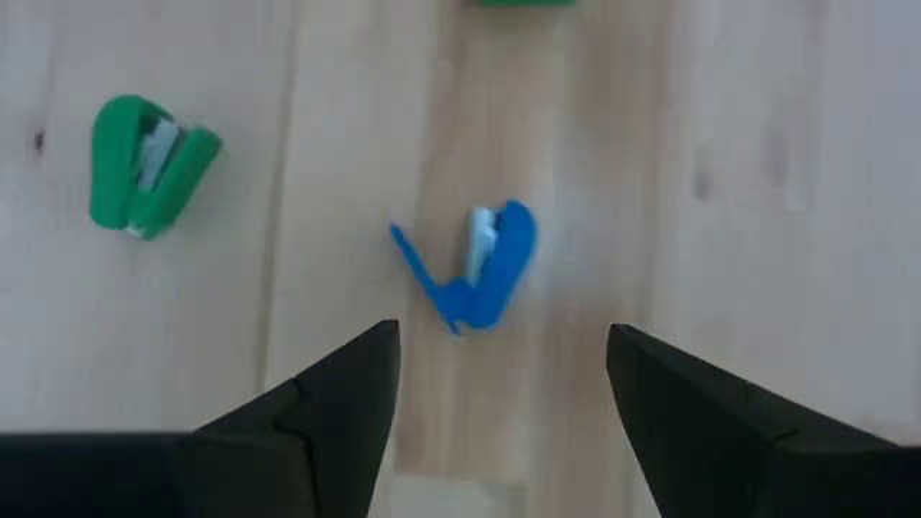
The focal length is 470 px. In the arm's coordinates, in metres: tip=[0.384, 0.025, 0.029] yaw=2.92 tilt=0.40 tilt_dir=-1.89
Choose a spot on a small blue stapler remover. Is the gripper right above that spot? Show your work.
Small blue stapler remover: at (475, 274)
Spot straight below the gripper: (493, 328)
Error right in the image ≈ -0.004 m
Error up in the image ≈ 0.015 m
Image right, in the arm's axes = (cos(yaw), sin(yaw)) = (cos(2.92), sin(2.92)) = (-0.976, 0.220)
Image up, in the arm's axes = (-sin(yaw), cos(yaw)) = (-0.220, -0.976)
Move = error right * image right + error up * image up = -0.004 * (-0.976, 0.220) + 0.015 * (-0.220, -0.976) = (0.001, -0.016) m
Goal = tip + move = (0.384, 0.025) + (0.001, -0.016) = (0.385, 0.009) m
Length of the move = sqrt(0.001^2 + (-0.016)^2) = 0.016 m
Lined up (within 0.02 m)? 0.016 < 0.02, so yes
